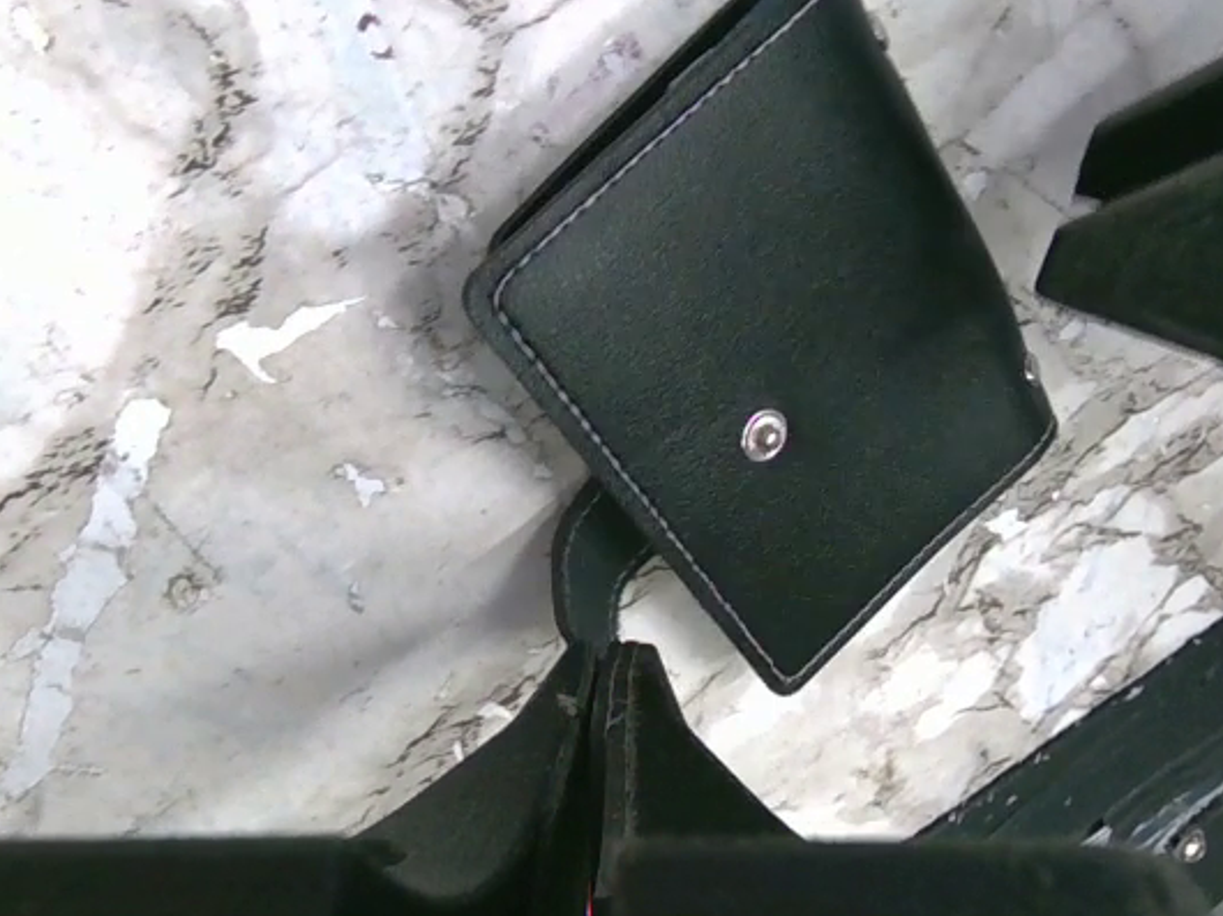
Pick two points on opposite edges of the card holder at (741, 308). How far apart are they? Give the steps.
Real size ~ 7.7 cm
Edge pixels: (602, 483), (951, 184)
Size in pixels = sqrt((951 - 602)**2 + (483 - 184)**2) = 460 px
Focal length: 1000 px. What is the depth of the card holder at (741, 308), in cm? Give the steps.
Distance from the camera = focal length * real size / size in pixels = 1000 * 7.7 / 460 = 16.7 cm
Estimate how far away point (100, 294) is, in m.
0.130
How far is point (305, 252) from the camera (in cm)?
14.0
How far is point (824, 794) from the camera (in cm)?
23.3
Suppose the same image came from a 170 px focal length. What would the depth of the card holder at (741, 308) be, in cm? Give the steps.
Distance from the camera = focal length * real size / size in pixels = 170 * 7.7 / 460 = 2.8 cm
